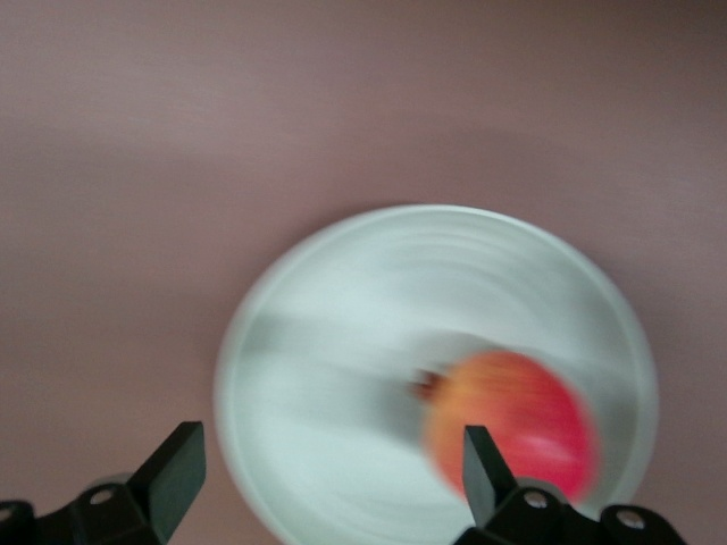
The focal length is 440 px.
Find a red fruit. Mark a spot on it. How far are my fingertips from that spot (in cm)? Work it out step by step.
Where the fingertips would meet: at (337, 434), depth ≈ 16.4 cm
Red fruit: at (515, 425), depth ≈ 18.5 cm
Ahead = object depth - fingertip depth = 18.5 - 16.4 = 2.1 cm
Right of the fingertips ≈ 7.4 cm
Down from the fingertips ≈ 0.4 cm
Total distance = sqrt(ahead^2 + right^2 + down^2) = sqrt(2.1^2 + 7.4^2 + 0.4^2) = 7.7 cm
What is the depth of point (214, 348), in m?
0.258
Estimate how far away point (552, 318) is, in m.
0.237
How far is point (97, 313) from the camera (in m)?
0.259
